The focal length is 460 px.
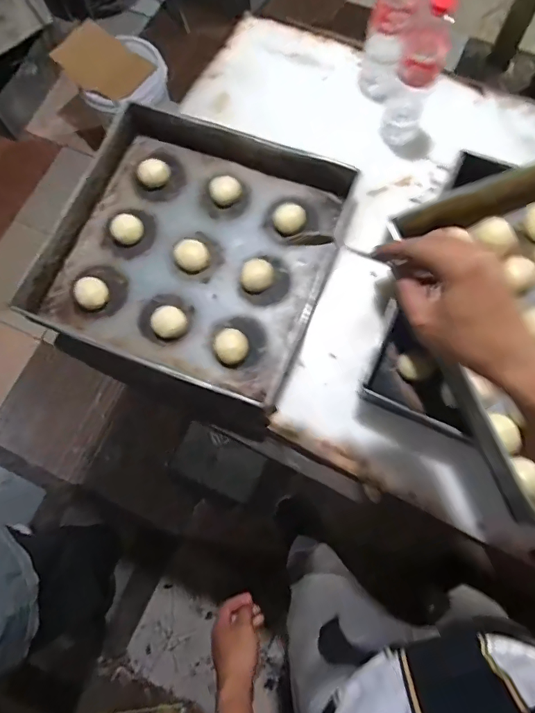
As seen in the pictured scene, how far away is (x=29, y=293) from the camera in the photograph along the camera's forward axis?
26.91 inches

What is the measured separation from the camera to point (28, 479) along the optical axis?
1596 millimetres

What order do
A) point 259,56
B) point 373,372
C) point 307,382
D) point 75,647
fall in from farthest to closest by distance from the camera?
point 75,647
point 259,56
point 307,382
point 373,372

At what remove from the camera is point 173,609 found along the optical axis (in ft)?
4.857

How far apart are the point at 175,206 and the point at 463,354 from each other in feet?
1.857

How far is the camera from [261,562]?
60.80 inches

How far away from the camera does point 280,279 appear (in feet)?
2.397

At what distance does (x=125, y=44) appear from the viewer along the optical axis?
1.671 m

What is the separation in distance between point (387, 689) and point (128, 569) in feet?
4.463

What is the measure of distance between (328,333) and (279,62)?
1.800 feet

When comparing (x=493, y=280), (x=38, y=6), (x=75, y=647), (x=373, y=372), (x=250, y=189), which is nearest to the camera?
(x=493, y=280)

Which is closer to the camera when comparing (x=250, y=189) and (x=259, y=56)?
(x=250, y=189)

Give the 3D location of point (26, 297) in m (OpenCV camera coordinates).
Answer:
(-0.364, -0.090, 0.679)

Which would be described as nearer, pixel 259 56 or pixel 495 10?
pixel 259 56

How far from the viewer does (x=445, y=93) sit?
79.3cm

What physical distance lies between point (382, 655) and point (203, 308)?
515 mm

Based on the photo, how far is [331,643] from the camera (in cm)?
61.2

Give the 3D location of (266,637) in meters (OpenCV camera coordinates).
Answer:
(-0.005, 0.899, 1.464)

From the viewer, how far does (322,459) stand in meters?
0.654

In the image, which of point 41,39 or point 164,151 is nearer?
point 164,151

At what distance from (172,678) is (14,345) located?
128.2cm

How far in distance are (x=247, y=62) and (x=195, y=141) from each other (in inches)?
8.26

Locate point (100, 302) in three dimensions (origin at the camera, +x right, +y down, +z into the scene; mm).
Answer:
(-260, -84, 706)
